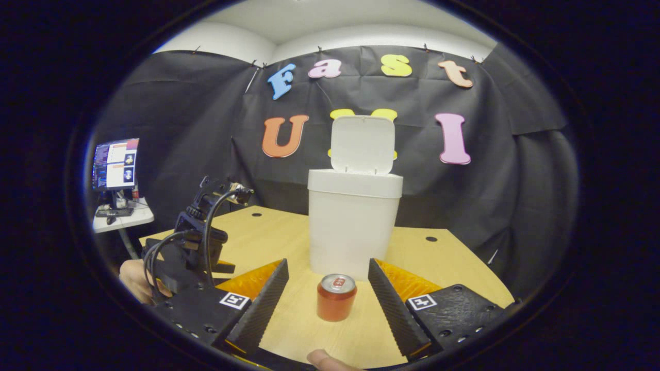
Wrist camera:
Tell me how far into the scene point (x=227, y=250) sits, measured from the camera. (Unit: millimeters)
Around 414 mm.
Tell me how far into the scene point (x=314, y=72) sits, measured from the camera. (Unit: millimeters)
Around 832 mm.
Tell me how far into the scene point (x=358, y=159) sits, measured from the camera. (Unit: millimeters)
Around 488 mm.
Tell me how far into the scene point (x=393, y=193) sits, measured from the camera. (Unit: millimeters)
Around 293 mm.
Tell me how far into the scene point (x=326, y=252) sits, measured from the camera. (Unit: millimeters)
Around 349 mm.
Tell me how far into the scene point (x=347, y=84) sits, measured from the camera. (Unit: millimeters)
Around 777 mm.
